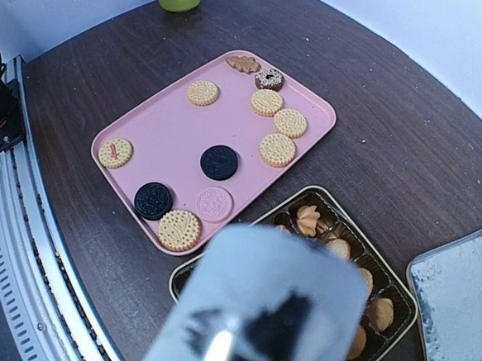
Tell the distance of the fingers tips to the silvery lid located at (459,282). Use cm. 35.3
